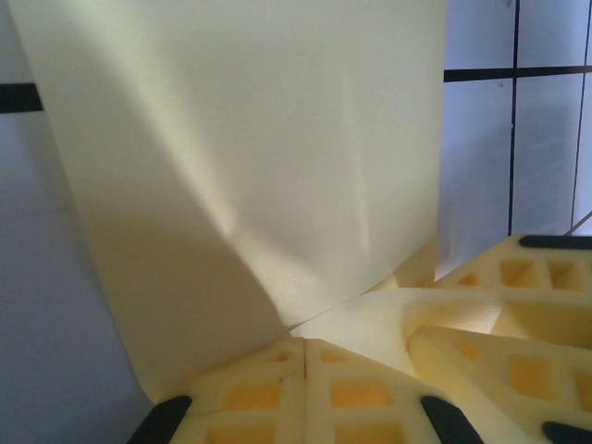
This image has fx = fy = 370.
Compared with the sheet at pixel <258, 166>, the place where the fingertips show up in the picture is lower.
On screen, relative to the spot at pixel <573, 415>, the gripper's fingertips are higher.
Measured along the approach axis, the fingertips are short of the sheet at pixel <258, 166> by 0.3 inches.
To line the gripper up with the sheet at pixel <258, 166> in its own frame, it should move 0.4 inches left and 1.9 inches up.
